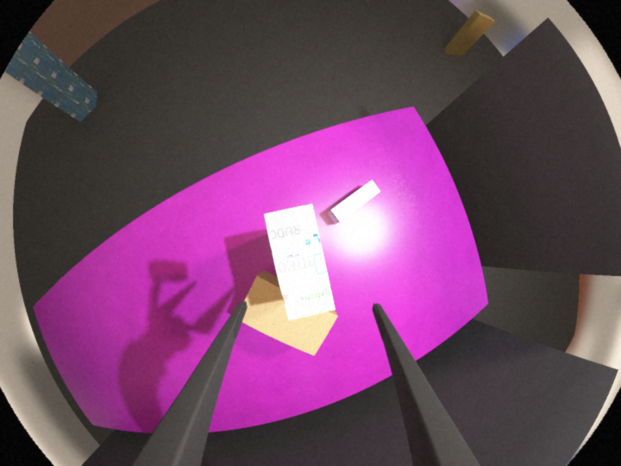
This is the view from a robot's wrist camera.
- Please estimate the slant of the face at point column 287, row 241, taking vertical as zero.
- 90°
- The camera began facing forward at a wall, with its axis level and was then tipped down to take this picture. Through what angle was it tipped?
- 85°
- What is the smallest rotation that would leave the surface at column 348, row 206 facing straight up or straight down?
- 0°
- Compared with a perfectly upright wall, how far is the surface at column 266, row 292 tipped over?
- 90°
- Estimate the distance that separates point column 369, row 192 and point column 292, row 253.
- 23.9 centimetres
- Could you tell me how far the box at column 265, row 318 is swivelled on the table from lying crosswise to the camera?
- 28°
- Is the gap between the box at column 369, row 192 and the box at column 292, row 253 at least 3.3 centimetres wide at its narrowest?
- Yes
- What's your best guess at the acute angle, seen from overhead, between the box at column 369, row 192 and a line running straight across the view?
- 37°
